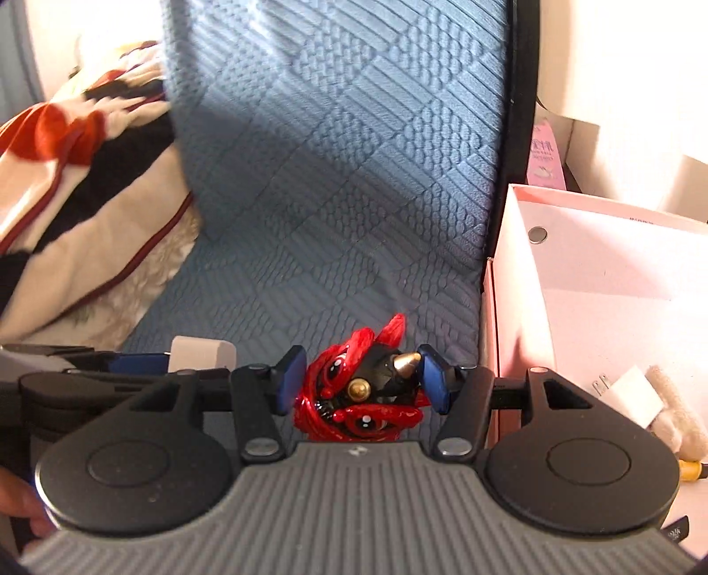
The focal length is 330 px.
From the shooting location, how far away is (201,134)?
314mm

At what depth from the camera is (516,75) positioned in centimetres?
19.8

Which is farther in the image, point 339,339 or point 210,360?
point 339,339

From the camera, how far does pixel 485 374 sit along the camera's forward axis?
90 millimetres

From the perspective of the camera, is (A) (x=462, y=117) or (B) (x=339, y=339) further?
(B) (x=339, y=339)

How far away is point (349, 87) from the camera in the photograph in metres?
0.26

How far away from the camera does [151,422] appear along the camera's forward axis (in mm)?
56

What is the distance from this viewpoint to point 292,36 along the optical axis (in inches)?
9.09

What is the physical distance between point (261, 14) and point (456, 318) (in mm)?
338

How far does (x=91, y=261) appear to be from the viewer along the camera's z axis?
0.789ft

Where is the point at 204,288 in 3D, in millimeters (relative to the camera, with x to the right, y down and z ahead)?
(-177, 15, 348)

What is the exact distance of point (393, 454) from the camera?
0.06m

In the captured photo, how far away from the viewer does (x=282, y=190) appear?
1.149ft

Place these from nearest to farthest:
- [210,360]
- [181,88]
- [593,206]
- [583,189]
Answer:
[210,360], [593,206], [181,88], [583,189]

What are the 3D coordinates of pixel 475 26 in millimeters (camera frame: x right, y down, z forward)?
(89, -189, 186)

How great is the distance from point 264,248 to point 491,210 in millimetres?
260

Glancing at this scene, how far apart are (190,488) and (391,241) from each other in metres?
0.33

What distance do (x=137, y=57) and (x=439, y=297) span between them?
117.7 cm

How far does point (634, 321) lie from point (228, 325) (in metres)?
0.43

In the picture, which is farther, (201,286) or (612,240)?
(201,286)

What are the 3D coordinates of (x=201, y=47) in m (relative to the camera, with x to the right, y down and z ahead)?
(-0.160, -0.231, 0.246)

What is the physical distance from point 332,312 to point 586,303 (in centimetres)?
26.8

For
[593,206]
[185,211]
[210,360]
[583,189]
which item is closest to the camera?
[210,360]
